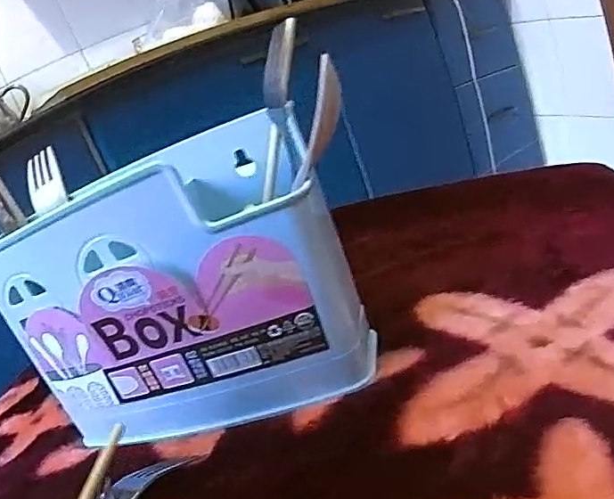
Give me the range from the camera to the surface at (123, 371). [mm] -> approximately 274 mm
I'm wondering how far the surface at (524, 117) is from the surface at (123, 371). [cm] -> approximately 150.5 cm
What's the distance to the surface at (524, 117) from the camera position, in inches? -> approximately 59.1 in
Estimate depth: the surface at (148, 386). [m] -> approximately 0.276 m
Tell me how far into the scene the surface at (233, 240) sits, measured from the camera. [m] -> approximately 0.243 m
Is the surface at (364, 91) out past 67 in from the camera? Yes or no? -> no
